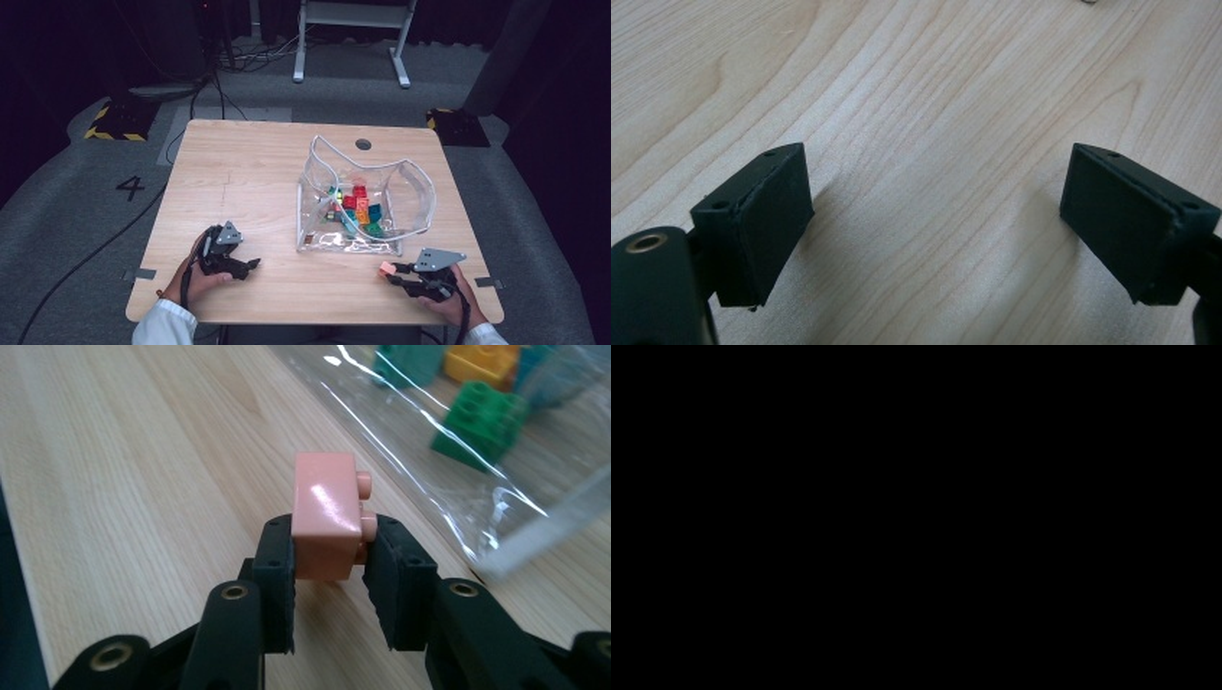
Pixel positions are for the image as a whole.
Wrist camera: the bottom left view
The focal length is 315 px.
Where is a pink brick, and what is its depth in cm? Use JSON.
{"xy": [326, 512], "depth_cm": 8.5}
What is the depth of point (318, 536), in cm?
8.2
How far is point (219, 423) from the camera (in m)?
0.165
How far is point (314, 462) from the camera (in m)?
0.096
